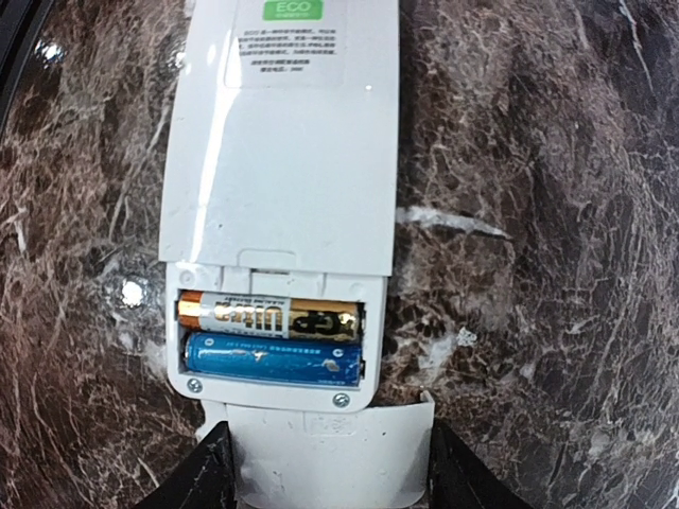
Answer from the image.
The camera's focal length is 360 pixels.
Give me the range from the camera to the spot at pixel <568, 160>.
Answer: The camera is 9.4 centimeters from the spot at pixel <568, 160>.
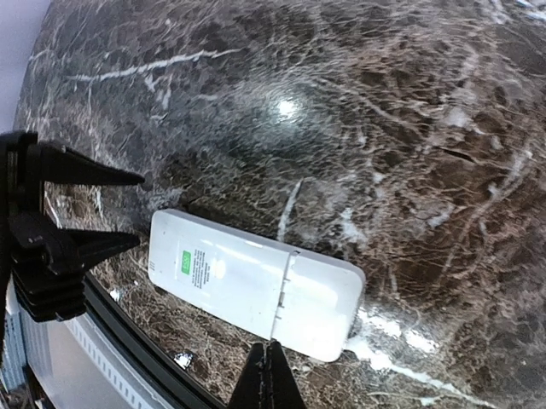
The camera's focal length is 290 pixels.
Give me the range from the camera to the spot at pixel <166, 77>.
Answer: The camera is 20.4 centimeters from the spot at pixel <166, 77>.
